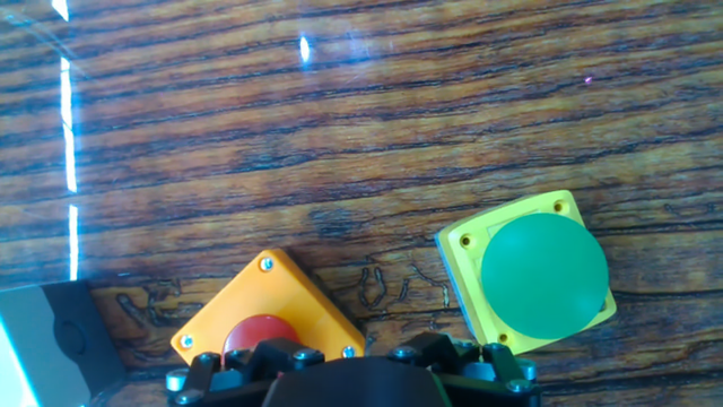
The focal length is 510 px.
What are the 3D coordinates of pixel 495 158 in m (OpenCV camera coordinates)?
(0.087, -0.027, 0.340)

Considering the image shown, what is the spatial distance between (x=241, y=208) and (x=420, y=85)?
147mm

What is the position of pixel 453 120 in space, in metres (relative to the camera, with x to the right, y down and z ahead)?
(0.059, -0.053, 0.342)

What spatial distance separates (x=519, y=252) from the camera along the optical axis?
0.252m

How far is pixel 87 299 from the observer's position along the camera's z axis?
0.335m

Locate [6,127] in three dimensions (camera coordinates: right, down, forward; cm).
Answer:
(-24.6, -4.9, 35.1)

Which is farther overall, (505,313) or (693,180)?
(693,180)

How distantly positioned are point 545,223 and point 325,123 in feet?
0.527

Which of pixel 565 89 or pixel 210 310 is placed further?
pixel 565 89

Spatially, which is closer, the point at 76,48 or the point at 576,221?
the point at 576,221

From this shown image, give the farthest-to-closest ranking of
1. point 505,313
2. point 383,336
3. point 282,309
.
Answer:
point 383,336, point 282,309, point 505,313

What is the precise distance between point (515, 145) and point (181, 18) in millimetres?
243

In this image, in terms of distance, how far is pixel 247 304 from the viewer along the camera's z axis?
0.273 metres

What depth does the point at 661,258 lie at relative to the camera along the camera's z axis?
331 mm

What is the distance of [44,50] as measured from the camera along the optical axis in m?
0.354

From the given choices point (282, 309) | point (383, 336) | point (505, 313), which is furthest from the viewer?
point (383, 336)

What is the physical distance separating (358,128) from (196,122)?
4.35 inches

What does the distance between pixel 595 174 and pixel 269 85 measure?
225 mm

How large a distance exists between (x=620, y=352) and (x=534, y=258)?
131 millimetres

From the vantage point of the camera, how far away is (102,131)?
349 millimetres

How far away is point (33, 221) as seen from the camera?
0.345 metres

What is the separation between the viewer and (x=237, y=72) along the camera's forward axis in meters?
0.349

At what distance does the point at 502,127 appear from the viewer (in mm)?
341
